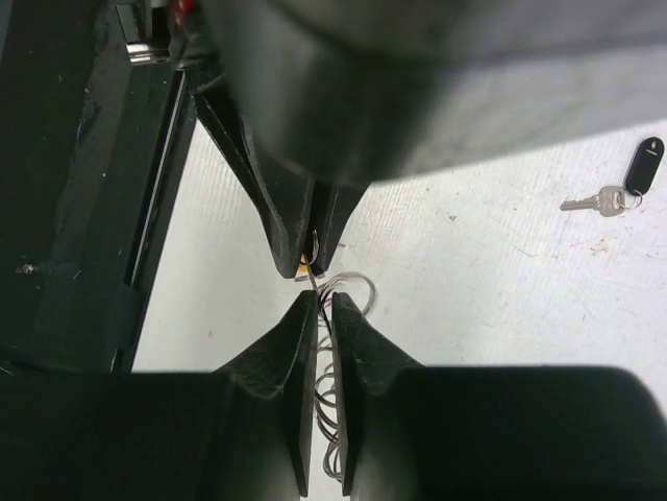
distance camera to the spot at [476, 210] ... 34 centimeters
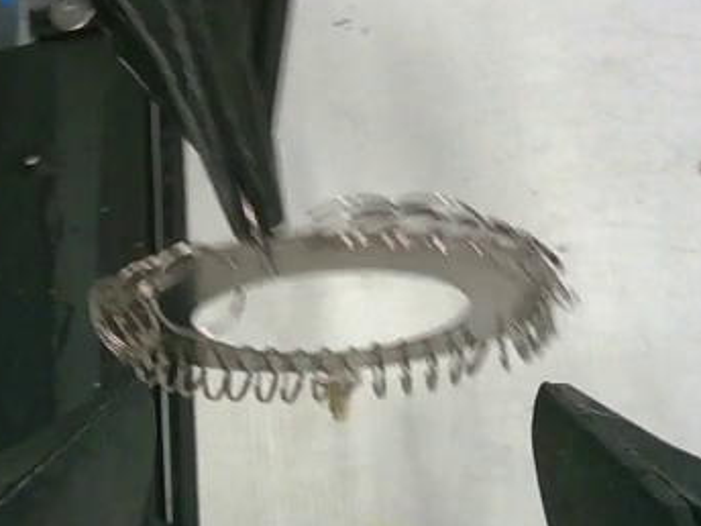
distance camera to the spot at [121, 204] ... 51 centimeters
